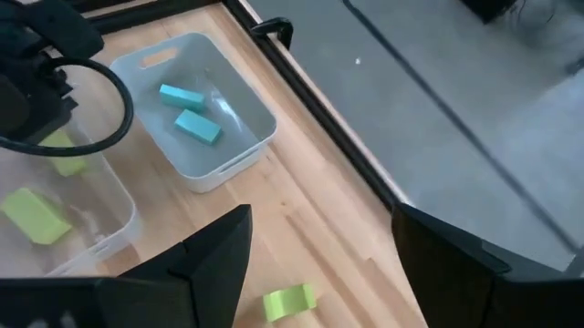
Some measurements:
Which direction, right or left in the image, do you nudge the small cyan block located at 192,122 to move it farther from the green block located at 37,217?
Right.

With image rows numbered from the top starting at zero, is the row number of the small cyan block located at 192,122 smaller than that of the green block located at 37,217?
Yes.

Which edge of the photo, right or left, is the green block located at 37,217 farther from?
Right.

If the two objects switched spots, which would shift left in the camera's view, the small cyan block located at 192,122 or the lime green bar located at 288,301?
The lime green bar.

